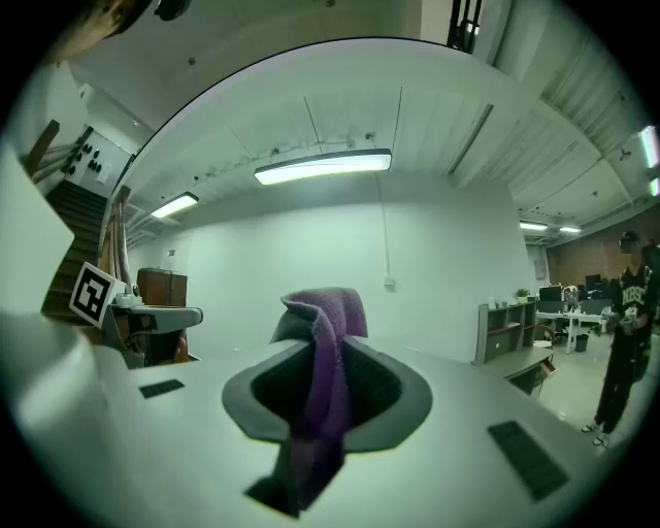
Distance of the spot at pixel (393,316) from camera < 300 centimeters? yes
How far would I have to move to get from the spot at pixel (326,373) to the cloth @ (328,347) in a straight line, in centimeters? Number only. 2.2
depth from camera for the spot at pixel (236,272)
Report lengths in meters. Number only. 1.769
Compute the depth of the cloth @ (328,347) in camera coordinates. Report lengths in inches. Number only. 3.7
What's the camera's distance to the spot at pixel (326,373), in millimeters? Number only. 93
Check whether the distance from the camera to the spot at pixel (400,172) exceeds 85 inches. no
